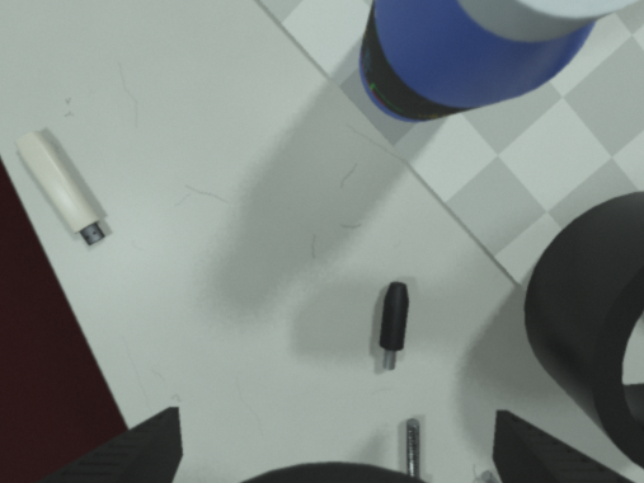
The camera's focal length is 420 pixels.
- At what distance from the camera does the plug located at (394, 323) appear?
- 6.8 inches
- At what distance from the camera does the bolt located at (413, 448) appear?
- 7.4 inches
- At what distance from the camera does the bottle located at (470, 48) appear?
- 2.9 inches
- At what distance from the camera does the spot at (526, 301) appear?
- 6.9 inches
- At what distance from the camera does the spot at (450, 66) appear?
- 3.1 inches
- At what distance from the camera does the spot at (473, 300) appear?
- 7.1 inches
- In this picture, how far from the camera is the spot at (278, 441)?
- 7.8 inches
